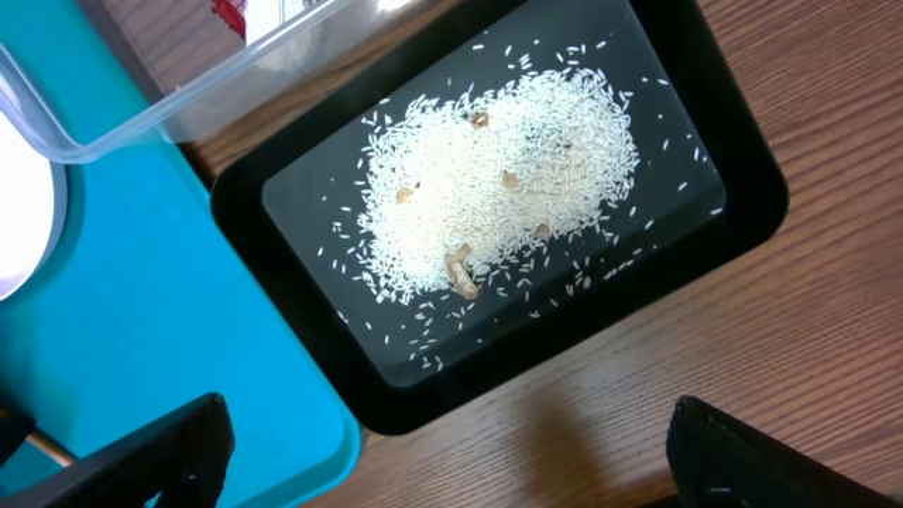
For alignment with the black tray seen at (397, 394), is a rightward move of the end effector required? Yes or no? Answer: No
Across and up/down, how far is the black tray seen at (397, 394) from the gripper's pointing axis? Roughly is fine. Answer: Left 1 inch; down 6 inches
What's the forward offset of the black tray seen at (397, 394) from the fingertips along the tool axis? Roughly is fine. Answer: 7 inches
